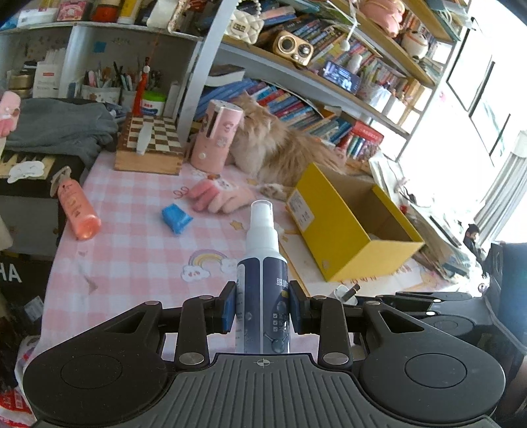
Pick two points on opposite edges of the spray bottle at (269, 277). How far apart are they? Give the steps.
True span ≈ 2.9 cm
Endpoints: (236, 277), (288, 277)
Apparent span = 288 - 236 = 52 px
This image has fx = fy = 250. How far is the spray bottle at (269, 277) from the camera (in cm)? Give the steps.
Depth = focal length * true span / apparent span = 250 * 2.9 / 52 = 13.9 cm
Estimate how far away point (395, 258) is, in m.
0.46
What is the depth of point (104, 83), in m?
0.56
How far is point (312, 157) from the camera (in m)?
0.63
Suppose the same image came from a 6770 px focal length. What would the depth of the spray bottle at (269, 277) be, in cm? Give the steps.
Depth = focal length * true span / apparent span = 6770 * 2.9 / 52 = 377.6 cm
